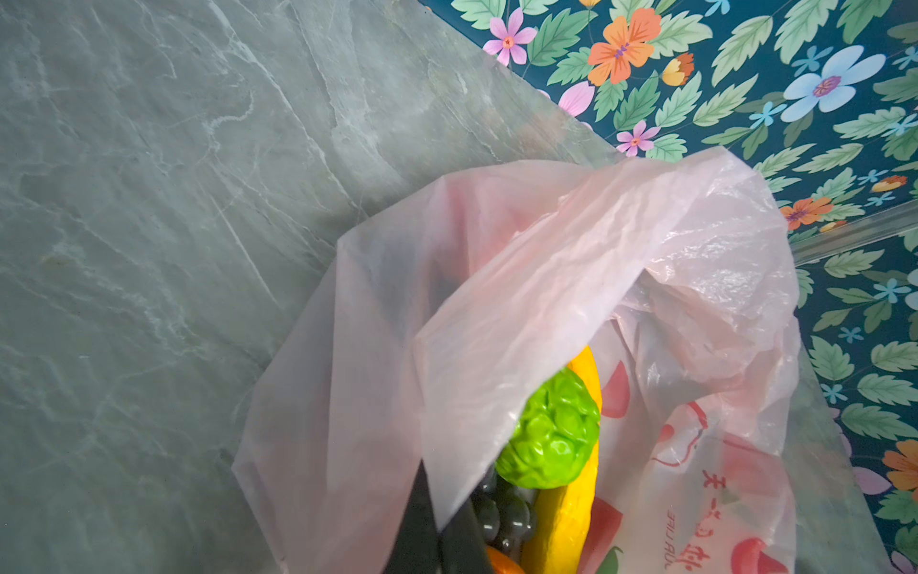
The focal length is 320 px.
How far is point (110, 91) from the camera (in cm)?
16.5
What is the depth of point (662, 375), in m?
0.28
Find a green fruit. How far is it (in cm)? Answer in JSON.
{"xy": [546, 453], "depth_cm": 15.4}
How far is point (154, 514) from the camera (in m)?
0.12
